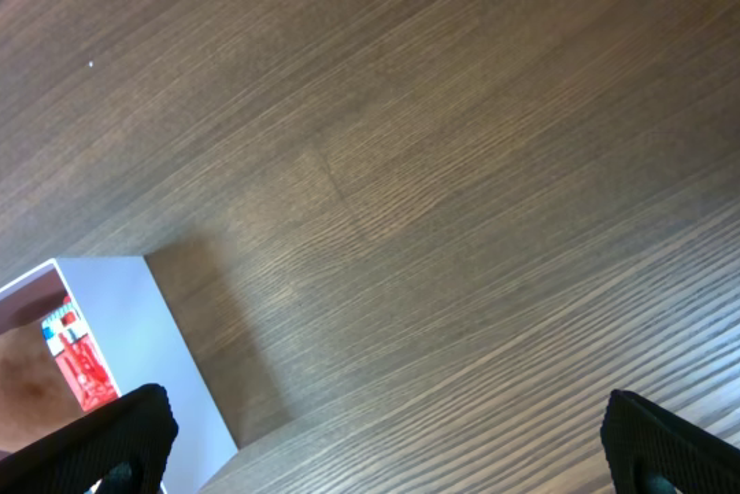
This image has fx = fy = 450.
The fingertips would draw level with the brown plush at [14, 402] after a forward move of 170 millimetres.
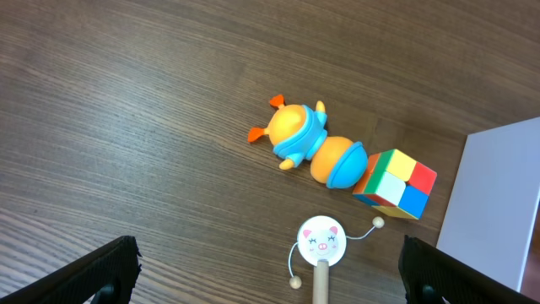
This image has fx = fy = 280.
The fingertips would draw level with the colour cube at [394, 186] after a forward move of 143 millimetres.
